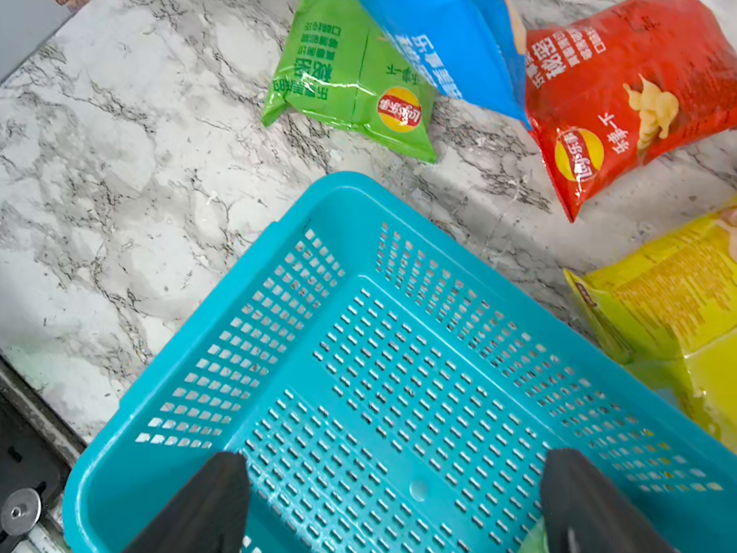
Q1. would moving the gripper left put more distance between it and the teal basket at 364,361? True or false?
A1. false

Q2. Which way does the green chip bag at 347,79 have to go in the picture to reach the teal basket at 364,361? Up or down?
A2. down

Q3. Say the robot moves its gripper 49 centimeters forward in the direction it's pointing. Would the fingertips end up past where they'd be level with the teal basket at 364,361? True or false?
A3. true

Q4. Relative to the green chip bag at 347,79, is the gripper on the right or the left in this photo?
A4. right

